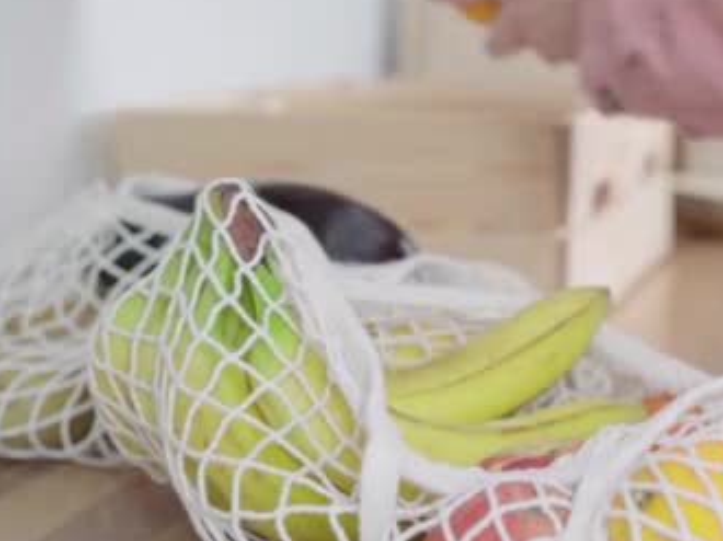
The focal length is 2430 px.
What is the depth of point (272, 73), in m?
1.688
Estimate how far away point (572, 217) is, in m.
1.374
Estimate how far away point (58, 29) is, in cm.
130.2
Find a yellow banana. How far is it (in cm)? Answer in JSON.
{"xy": [231, 410], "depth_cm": 85.2}
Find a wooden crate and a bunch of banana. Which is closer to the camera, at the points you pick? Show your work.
Wooden crate: pixel (443, 169), depth: about 135.6 cm
Bunch of banana: pixel (294, 395), depth: about 86.1 cm
Comparison: 86.1 < 135.6
Answer: bunch of banana
